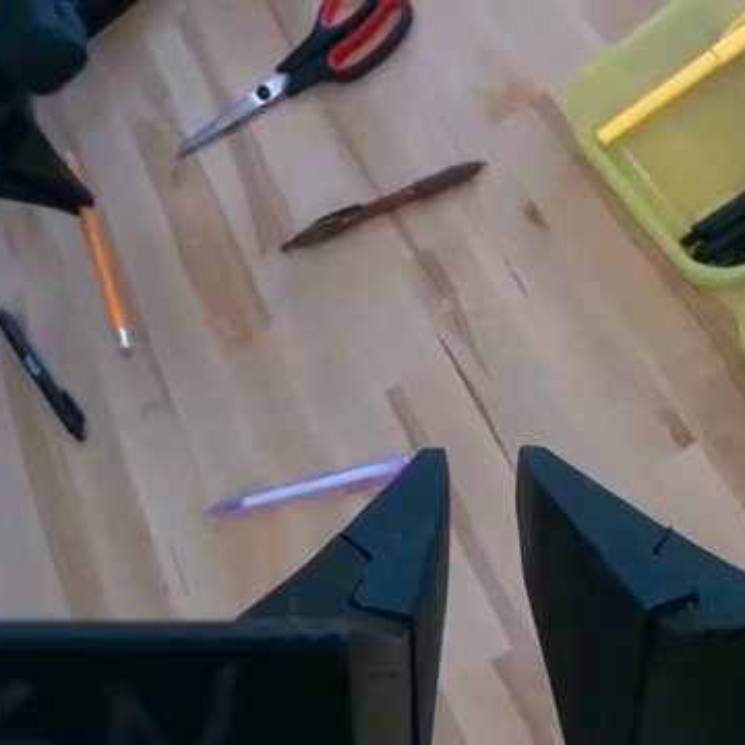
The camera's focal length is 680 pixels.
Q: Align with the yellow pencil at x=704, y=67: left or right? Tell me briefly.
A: It's right for the yellow pencil at x=704, y=67.
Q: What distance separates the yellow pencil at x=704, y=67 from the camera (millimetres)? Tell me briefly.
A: Maybe 363 millimetres.
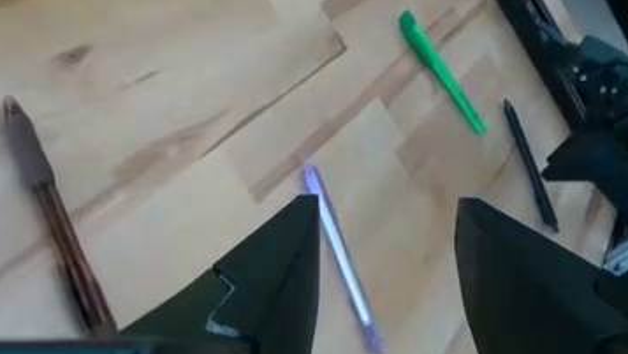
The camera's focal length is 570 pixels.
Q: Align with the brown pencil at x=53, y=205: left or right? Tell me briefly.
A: It's left for the brown pencil at x=53, y=205.
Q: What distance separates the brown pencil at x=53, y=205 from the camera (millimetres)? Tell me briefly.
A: Maybe 267 millimetres.
